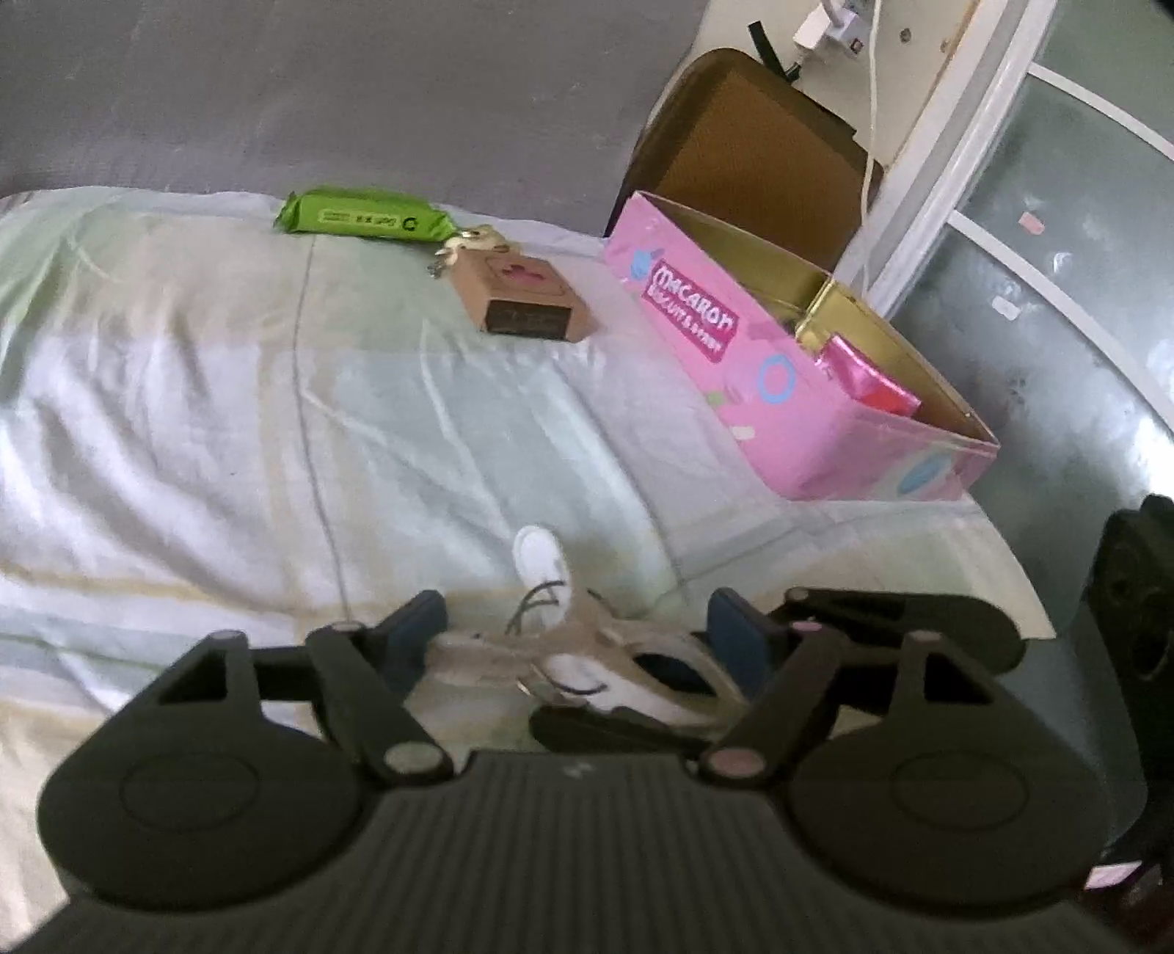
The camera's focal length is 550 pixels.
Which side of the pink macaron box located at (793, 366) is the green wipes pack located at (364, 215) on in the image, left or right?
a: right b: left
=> b
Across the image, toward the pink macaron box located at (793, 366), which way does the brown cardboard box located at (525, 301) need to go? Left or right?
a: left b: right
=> b
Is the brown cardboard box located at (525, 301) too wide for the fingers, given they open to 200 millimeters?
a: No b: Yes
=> a
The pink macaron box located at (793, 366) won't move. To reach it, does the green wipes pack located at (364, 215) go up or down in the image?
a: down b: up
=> a
